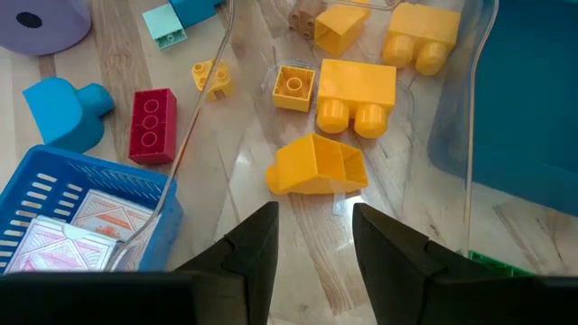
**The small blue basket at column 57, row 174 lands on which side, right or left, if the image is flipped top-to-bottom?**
left

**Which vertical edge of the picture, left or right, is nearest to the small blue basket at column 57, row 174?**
left

